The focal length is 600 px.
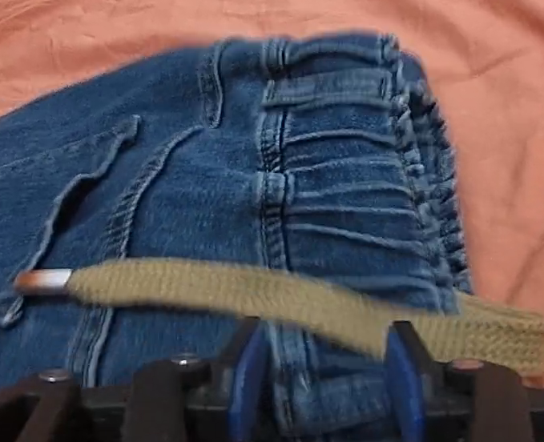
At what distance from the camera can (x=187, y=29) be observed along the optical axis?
471 mm

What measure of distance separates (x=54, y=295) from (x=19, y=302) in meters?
0.017

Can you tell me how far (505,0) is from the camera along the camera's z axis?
35.2 cm

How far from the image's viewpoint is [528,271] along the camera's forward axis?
20.5cm

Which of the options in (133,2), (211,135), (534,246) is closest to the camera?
(534,246)

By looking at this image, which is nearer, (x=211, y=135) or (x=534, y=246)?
(x=534, y=246)

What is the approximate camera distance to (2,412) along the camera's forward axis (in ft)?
0.271

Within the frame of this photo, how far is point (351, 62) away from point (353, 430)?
18.7 cm

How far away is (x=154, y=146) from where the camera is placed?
0.277m

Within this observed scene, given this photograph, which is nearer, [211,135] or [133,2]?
[211,135]

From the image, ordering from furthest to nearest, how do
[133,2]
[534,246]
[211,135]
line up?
[133,2], [211,135], [534,246]

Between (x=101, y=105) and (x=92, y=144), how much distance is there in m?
0.034

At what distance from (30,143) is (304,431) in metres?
0.255

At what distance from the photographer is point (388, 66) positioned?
0.263 m

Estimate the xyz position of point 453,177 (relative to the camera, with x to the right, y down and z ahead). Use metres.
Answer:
(0.075, -0.018, 0.244)

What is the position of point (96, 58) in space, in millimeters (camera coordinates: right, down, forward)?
(-157, -141, 504)

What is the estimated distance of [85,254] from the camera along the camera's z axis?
235 millimetres

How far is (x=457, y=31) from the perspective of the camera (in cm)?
34.7

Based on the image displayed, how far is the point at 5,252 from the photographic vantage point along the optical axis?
9.86 inches

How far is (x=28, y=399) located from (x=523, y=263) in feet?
0.589

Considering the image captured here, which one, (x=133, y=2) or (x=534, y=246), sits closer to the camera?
(x=534, y=246)

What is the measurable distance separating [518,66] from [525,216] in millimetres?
118

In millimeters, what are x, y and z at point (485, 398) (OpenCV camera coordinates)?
(31, 27, 83)
